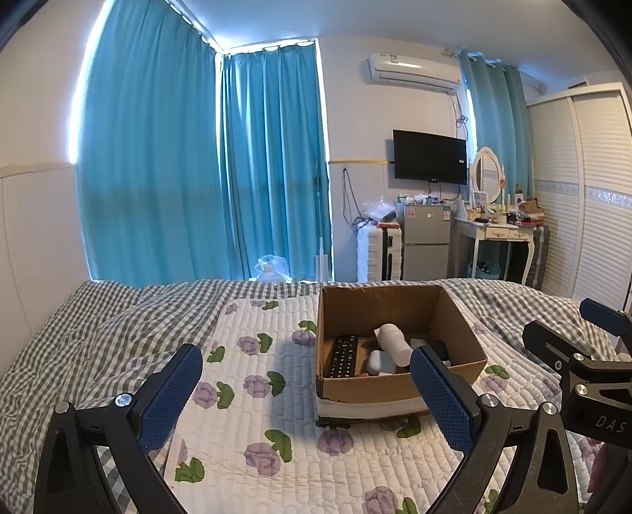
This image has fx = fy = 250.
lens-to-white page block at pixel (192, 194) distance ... Not in frame.
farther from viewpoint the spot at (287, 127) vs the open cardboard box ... The spot at (287, 127).
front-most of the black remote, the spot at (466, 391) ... The spot at (466, 391).
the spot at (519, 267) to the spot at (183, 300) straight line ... 2.6 meters.
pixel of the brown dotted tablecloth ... Can't see any brown dotted tablecloth.
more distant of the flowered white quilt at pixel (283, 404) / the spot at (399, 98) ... The spot at (399, 98).
